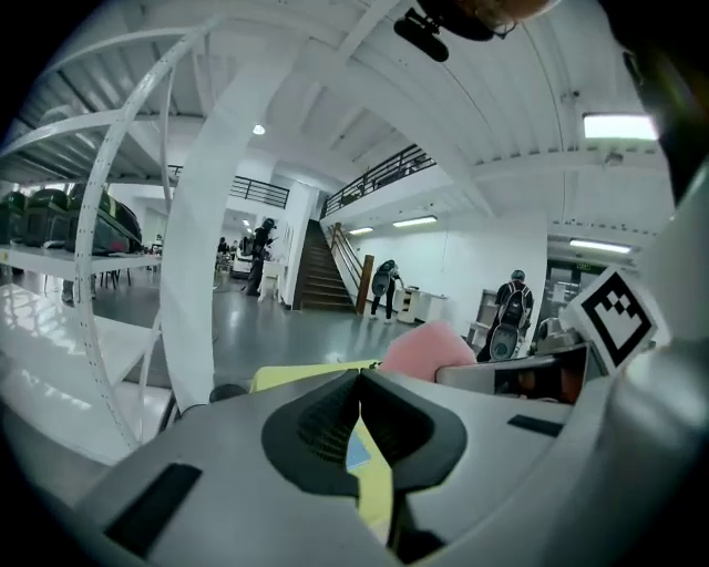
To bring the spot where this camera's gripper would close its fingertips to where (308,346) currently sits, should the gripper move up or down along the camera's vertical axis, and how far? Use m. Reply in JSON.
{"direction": "down", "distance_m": 0.585}

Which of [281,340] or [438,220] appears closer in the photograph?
[281,340]

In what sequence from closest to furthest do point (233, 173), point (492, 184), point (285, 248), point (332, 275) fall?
point (233, 173) < point (492, 184) < point (285, 248) < point (332, 275)

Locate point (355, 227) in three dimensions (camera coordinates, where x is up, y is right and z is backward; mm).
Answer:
(1927, -87, -5245)

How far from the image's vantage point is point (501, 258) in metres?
2.335

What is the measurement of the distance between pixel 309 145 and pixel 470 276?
22.763 feet

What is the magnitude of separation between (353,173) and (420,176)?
508.1 centimetres

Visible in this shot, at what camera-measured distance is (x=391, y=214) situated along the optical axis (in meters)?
3.851

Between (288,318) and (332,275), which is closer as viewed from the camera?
(288,318)

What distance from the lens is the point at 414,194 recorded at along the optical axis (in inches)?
100.34

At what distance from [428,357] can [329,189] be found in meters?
8.263

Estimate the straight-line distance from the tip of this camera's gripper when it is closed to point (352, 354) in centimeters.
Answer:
175.7

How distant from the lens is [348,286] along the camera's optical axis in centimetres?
419.1

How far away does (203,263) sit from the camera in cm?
66.5

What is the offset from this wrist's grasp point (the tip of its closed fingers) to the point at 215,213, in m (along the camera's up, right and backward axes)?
(0.430, -0.733, -0.550)

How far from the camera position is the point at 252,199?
494.2cm

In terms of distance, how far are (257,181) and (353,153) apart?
3.862 metres

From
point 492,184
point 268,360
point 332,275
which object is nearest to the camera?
point 268,360

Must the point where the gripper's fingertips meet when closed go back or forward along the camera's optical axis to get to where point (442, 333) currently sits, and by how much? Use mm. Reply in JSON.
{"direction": "forward", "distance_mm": 66}

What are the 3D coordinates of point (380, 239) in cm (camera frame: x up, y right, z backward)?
(139.8, 67.5, -482.4)

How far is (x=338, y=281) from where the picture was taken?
3983mm

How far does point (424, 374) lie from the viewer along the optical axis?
0.156 meters

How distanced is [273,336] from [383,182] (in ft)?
13.106

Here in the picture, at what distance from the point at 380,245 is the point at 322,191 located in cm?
452.5

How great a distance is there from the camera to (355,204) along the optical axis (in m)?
4.111

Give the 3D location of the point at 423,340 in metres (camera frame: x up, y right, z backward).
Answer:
(-0.062, 0.075, -0.179)

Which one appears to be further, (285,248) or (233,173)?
(285,248)
